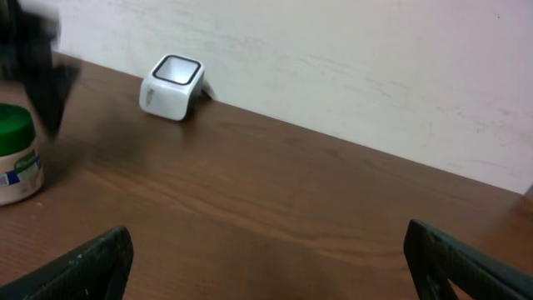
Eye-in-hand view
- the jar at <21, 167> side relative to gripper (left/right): left
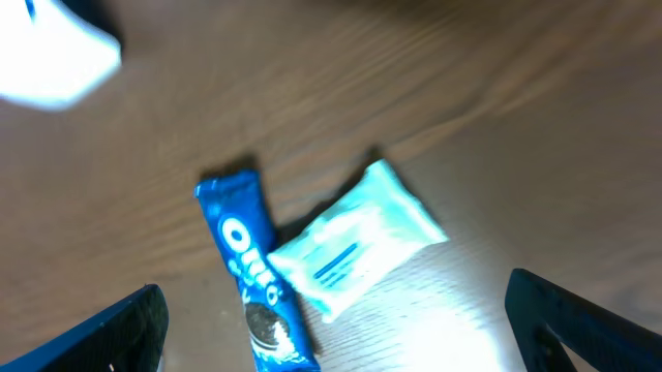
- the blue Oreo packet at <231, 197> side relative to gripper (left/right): left
